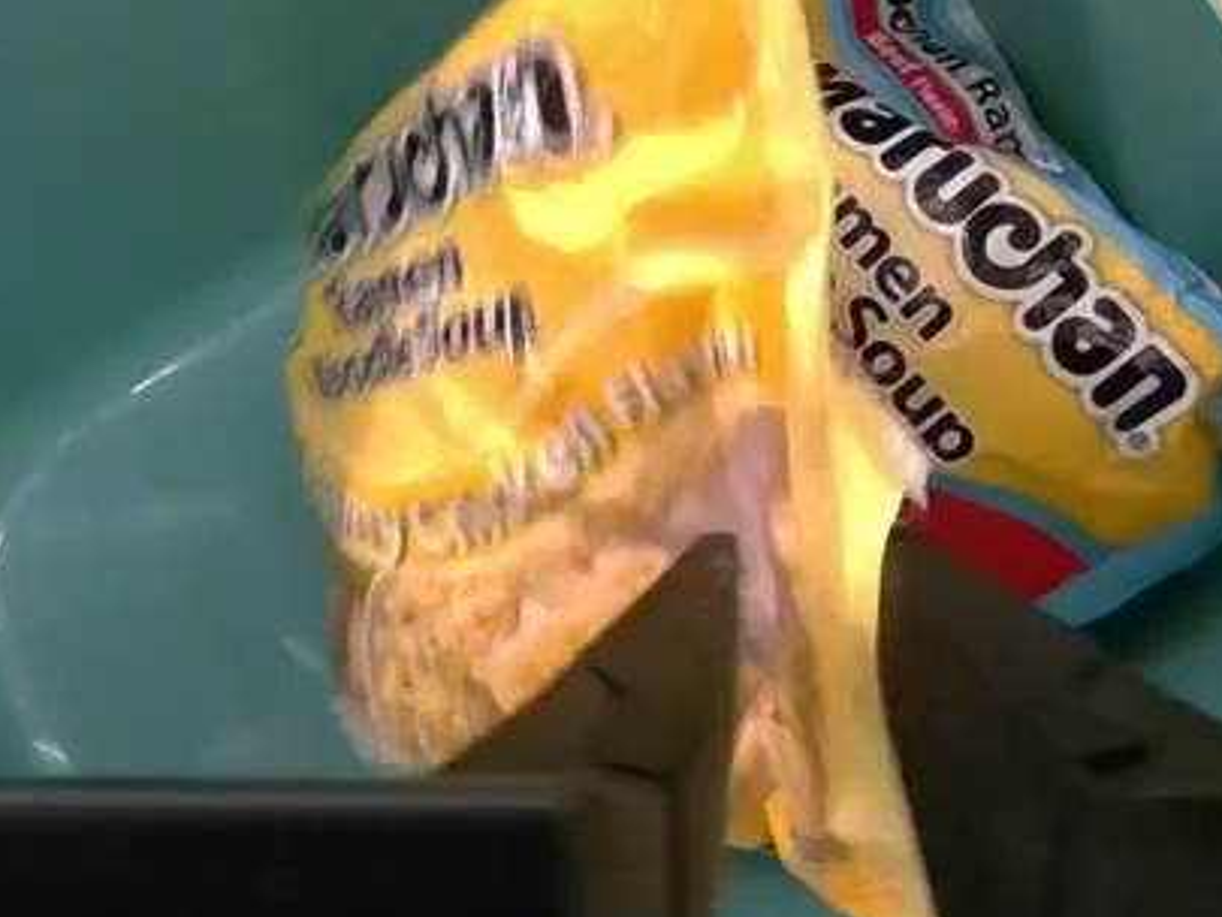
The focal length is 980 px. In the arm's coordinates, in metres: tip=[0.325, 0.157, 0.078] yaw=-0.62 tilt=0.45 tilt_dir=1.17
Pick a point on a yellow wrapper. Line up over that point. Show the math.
Yellow wrapper: at (807, 493)
Going straight down, the gripper lands at: (807, 568)
Gap right in the image ~ 0.000 m
Gap up in the image ~ 0.009 m
Image right, in the arm's axes = (cos(yaw), sin(yaw)) = (cos(-0.62), sin(-0.62)) = (0.814, -0.581)
Image up, in the arm's axes = (-sin(yaw), cos(yaw)) = (0.581, 0.814)
Move = gap right * image right + gap up * image up = 0.000 * (0.814, -0.581) + 0.009 * (0.581, 0.814) = (0.005, 0.007) m
New position = tip + move = (0.325, 0.157) + (0.005, 0.007) = (0.330, 0.164) m
Distance to move = sqrt(0.005**2 + 0.007**2) = 0.009 m
Lined up to begin with (within 0.02 m)? 0.009 < 0.02, so yes
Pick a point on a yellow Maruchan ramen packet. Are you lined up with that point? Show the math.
Yellow Maruchan ramen packet: at (562, 300)
Going straight down, the gripper lands at: (807, 568)
Gap right in the image ~ -0.033 m
Gap up in the image ~ 0.034 m
Image right, in the arm's axes = (cos(yaw), sin(yaw)) = (cos(-0.62), sin(-0.62)) = (0.814, -0.581)
Image up, in the arm's axes = (-sin(yaw), cos(yaw)) = (0.581, 0.814)
Move = gap right * image right + gap up * image up = -0.033 * (0.814, -0.581) + 0.034 * (0.581, 0.814) = (-0.007, 0.047) m
New position = tip + move = (0.325, 0.157) + (-0.007, 0.047) = (0.318, 0.204) m
Distance to move = sqrt((-0.007)**2 + 0.047**2) = 0.048 m
Lined up (within 0.02 m)? 0.048 >= 0.02, so no
